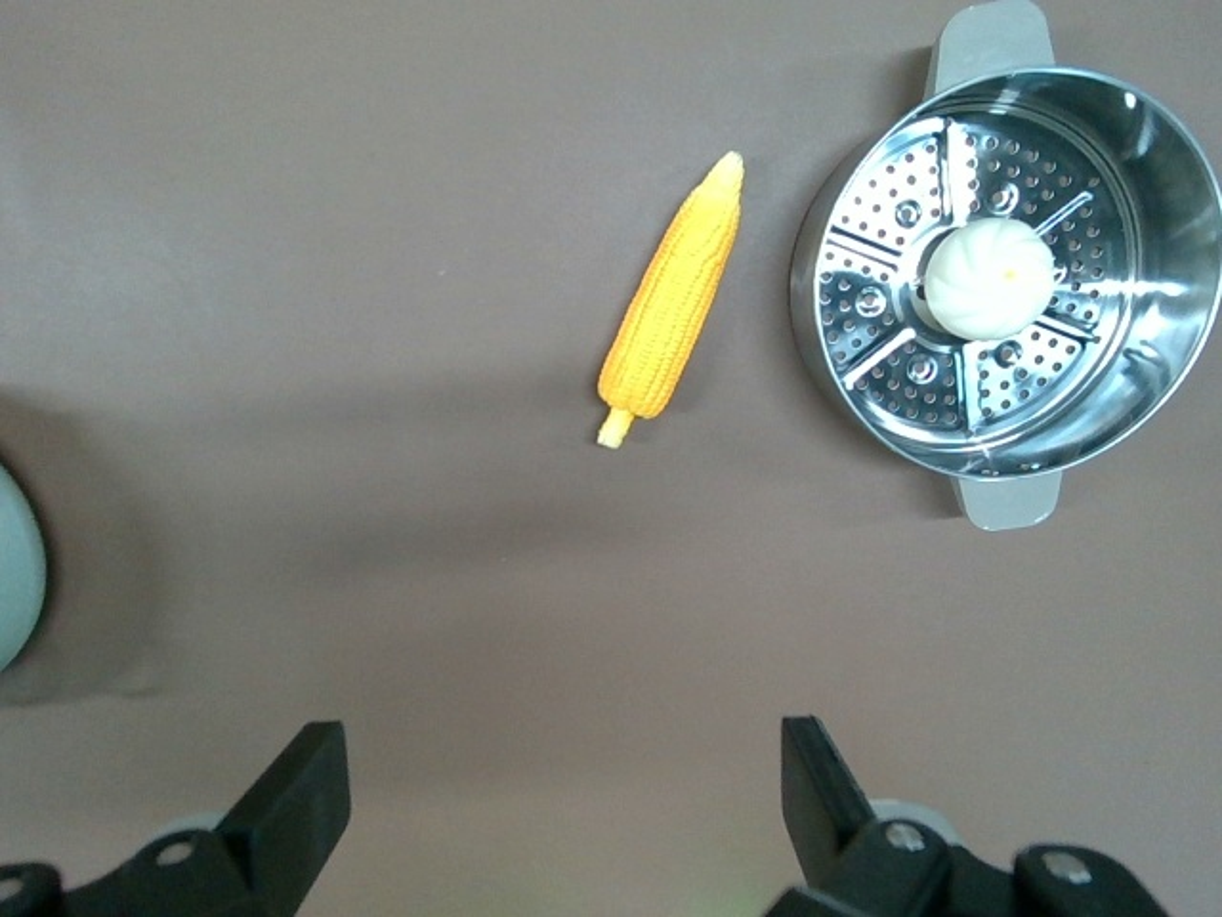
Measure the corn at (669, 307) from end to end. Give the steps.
Physical size ≈ 20.8 cm
Endpoints: (608, 445), (737, 154)
Size in pixels = sqrt((737 - 608)^2 + (445 - 154)^2) = 318 px
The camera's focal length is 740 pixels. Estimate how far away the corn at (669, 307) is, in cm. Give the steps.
Distance = focal length * physical size / size in pixels = 740 * 20.8 / 318 = 48.4 cm
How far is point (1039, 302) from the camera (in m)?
0.47
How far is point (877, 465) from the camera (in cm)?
54.3
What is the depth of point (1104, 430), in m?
0.47
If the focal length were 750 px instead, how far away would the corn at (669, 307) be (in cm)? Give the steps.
Distance = focal length * physical size / size in pixels = 750 * 20.8 / 318 = 49.1 cm
